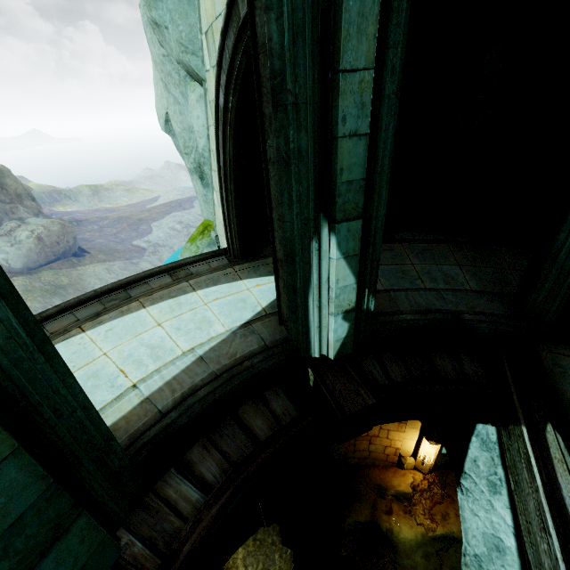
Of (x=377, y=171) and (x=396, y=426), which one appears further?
(x=396, y=426)

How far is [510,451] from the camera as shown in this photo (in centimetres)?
331

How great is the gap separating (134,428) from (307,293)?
2.47m

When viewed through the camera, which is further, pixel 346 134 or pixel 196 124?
pixel 196 124

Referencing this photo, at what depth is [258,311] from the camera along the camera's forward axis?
4859mm

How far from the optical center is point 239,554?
11914mm

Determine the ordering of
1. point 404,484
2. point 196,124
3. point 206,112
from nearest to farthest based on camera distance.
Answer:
1. point 206,112
2. point 196,124
3. point 404,484

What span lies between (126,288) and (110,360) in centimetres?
216

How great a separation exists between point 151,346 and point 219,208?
144 inches

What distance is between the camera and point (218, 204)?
6.62 meters

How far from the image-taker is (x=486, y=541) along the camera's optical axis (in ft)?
12.0

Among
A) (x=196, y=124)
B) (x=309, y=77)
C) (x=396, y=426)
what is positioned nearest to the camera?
(x=309, y=77)

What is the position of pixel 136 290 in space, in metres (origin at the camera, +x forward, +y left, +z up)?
(5.73, 2.98, -0.12)

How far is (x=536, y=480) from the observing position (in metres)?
2.71

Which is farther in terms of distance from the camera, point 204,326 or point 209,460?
point 204,326

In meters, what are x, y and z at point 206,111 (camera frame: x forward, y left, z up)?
(5.25, 1.45, 3.19)

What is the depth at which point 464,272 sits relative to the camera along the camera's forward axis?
17.9ft

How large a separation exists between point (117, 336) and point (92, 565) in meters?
3.05

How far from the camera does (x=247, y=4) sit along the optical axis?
256cm

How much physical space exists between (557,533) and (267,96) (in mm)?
4610

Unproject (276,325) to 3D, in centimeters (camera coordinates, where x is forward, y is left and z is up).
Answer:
(450, 13, -64)

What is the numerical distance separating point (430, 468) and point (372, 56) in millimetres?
12900

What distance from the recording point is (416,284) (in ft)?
17.2
